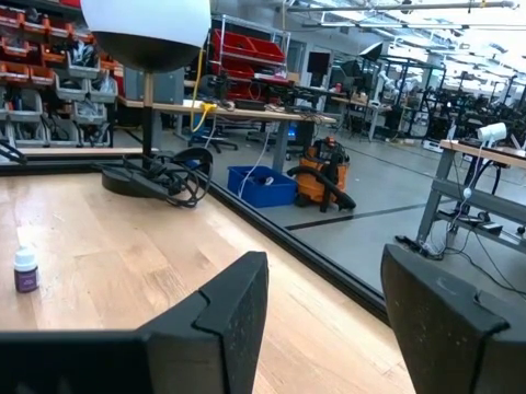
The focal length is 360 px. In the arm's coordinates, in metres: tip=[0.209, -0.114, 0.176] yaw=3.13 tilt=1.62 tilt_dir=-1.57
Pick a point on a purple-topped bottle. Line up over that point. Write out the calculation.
Purple-topped bottle: at (25, 271)
Going straight down, the gripper lands: below the image
Error right in the image ≈ -0.239 m
Error up in the image ≈ 0.194 m
Image right, in the arm's axes = (cos(yaw), sin(yaw)) = (cos(3.13), sin(3.13)) = (-1.000, 0.012)
Image up, in the arm's axes = (-sin(yaw), cos(yaw)) = (-0.012, -1.000)
Move = error right * image right + error up * image up = -0.239 * (-1.000, 0.012) + 0.194 * (-0.012, -1.000) = (0.237, -0.197) m
Target = tip + move = (0.209, -0.114) + (0.237, -0.197) = (0.446, -0.311) m
Length of the move = sqrt(0.237^2 + (-0.197)^2) = 0.308 m
Lined up to begin with (within 0.02 m)? 0.308 >= 0.02, so no
